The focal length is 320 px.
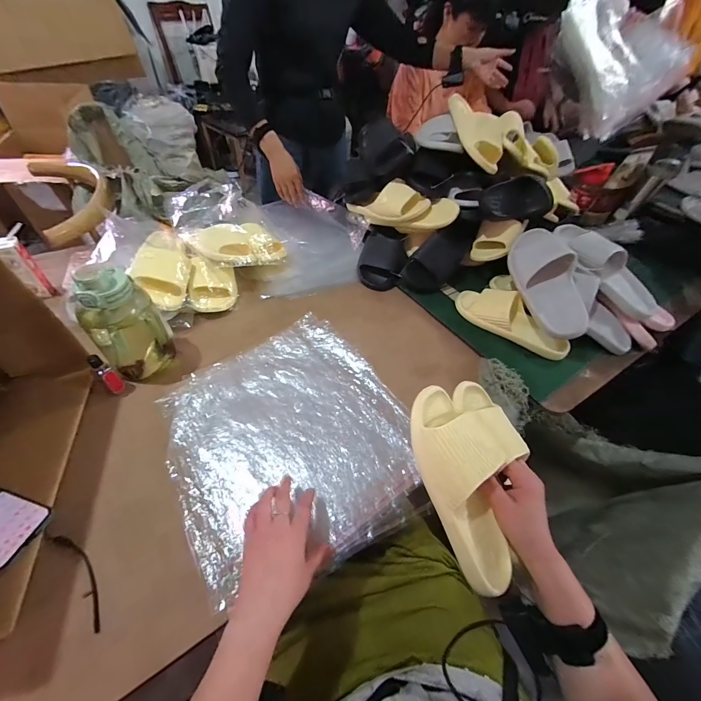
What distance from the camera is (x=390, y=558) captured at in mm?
564

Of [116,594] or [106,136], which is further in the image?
[106,136]

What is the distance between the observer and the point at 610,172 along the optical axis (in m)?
1.253

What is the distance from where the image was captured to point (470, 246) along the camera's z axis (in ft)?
2.918

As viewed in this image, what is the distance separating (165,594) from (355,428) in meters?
0.348

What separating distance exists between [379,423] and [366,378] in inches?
3.99

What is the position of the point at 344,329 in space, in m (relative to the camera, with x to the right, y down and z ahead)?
(-0.014, -0.052, 0.808)

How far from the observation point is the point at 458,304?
820mm

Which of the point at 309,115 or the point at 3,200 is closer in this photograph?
the point at 309,115

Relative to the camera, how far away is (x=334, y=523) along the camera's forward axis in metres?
0.475

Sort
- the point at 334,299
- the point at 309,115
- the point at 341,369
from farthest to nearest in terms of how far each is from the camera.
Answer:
the point at 309,115 → the point at 334,299 → the point at 341,369

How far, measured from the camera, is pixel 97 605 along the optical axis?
0.400 metres

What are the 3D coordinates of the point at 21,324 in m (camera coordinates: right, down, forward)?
(-0.530, -0.042, 0.515)

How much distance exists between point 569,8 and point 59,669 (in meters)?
2.152

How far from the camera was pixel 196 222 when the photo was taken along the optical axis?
0.858 m

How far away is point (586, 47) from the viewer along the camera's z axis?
45.96 inches

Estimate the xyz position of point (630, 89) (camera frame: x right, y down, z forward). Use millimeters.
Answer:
(1077, -1005, 1233)

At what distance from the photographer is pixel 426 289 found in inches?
31.98

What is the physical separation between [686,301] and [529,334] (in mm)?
815

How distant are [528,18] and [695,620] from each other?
2.138 metres

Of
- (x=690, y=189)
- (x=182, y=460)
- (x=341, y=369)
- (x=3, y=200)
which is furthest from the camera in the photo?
(x=3, y=200)

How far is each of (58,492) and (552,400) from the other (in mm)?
857

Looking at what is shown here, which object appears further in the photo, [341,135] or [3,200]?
[3,200]
